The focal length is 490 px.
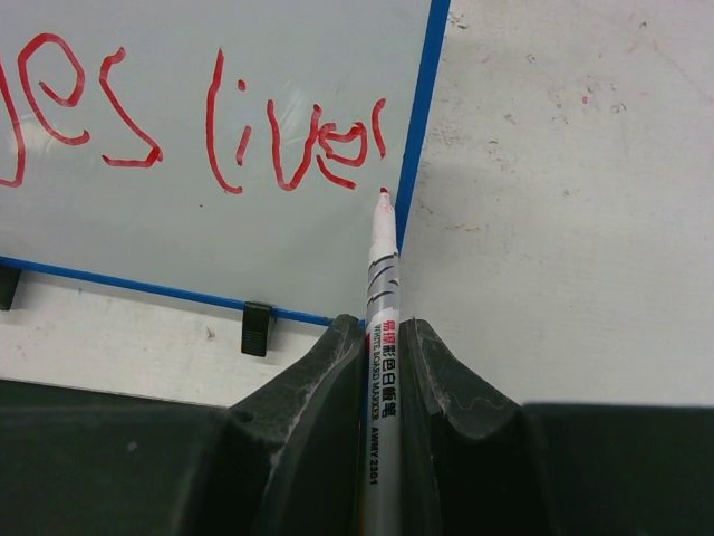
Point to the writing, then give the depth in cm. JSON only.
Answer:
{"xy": [290, 140], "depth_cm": 18.7}

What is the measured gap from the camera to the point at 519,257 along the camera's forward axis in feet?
0.913

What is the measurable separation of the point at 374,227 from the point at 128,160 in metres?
0.111

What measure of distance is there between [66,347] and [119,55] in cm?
16.8

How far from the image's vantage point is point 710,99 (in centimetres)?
29.8

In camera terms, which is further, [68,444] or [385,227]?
[385,227]

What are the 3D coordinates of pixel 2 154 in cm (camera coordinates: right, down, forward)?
(-15.1, -4.8, 21.6)

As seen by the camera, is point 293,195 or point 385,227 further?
point 293,195

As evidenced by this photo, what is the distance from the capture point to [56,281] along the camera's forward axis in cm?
27.9

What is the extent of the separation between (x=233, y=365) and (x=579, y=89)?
27.1 cm

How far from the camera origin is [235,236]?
222mm

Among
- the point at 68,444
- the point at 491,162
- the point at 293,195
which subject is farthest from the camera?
the point at 491,162

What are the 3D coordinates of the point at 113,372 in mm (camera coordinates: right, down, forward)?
(-130, 56, 269)

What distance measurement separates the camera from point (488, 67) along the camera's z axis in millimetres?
305

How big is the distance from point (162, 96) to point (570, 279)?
22.8 centimetres

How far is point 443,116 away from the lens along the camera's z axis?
11.73 inches

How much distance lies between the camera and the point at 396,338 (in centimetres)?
12.7

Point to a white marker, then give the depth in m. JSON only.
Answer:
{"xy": [382, 335], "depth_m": 0.129}

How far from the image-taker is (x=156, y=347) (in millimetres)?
271
